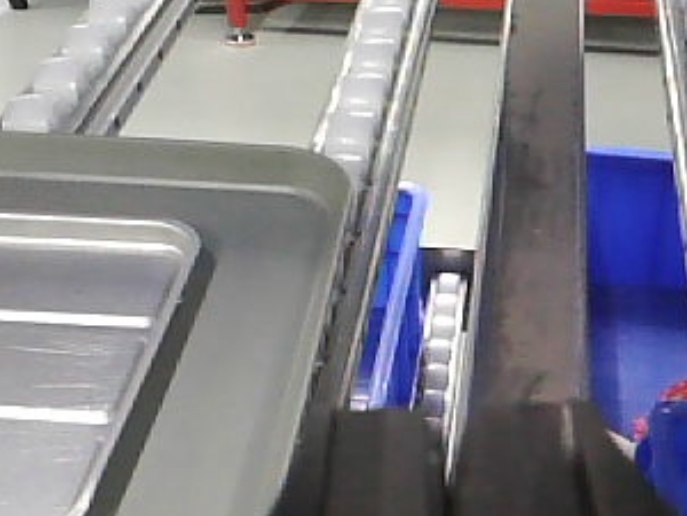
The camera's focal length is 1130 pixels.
How far is point x=188, y=276 away from point x=541, y=338 in m? 0.125
Estimate the distance between the camera and point x=541, y=338. (in m) 0.366
Taking point x=424, y=464 as the reference, how far behind it is point x=188, y=404 in depth in m? 0.257
Measure how far point x=188, y=404 and point x=575, y=97 are from each other. (in m) 0.256
